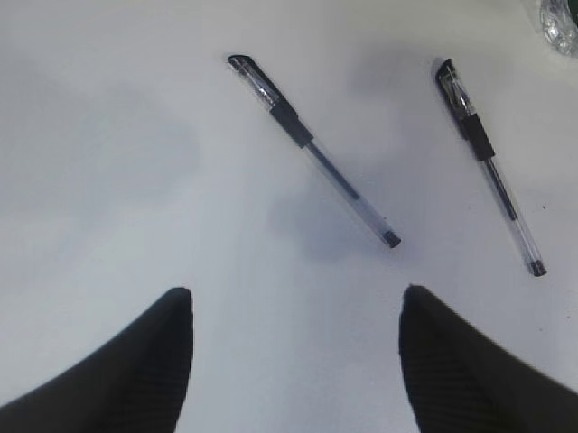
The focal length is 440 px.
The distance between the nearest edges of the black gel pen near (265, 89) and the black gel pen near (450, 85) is 7.1 cm.
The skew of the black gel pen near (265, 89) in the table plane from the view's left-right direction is 49 degrees.
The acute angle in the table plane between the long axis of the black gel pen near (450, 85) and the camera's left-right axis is 63 degrees.
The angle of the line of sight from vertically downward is 10 degrees.
